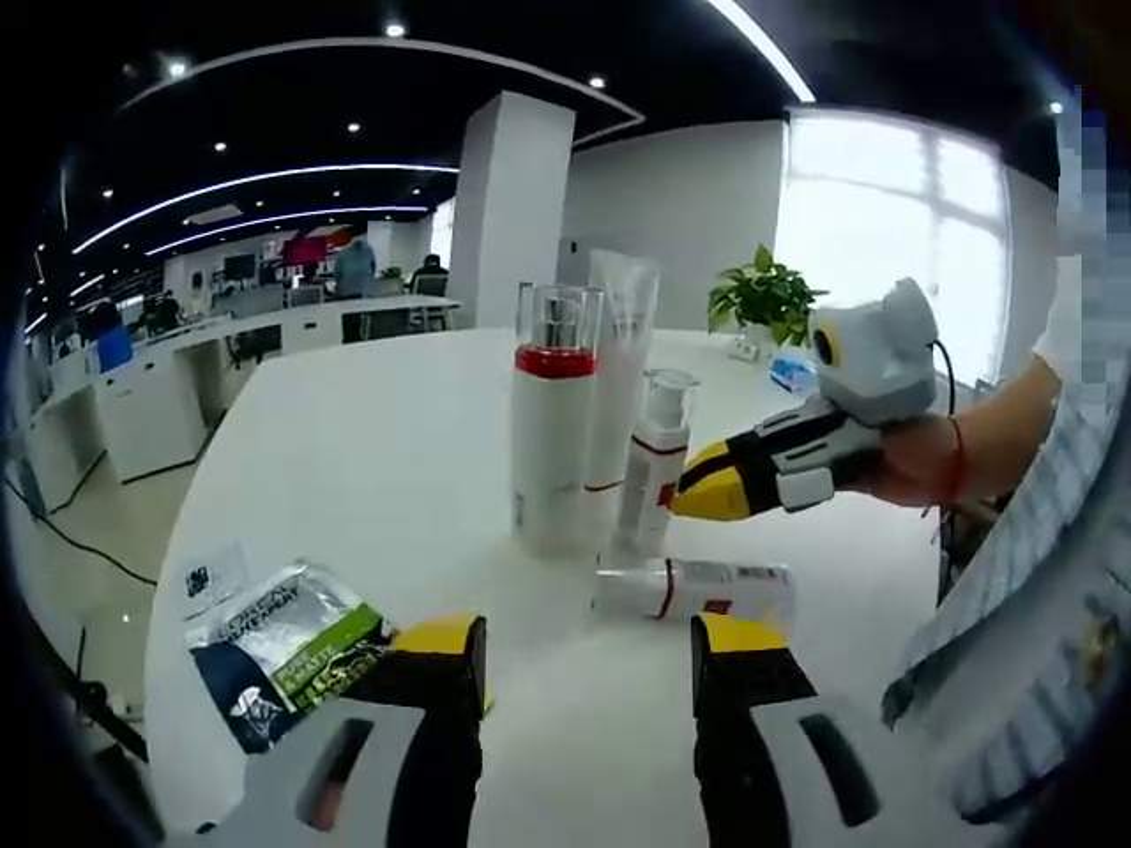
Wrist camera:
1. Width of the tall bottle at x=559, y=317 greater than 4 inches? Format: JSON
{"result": false}
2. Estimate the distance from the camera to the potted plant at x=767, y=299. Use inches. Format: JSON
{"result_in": 38.3}
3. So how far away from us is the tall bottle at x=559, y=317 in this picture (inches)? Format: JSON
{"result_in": 7.2}
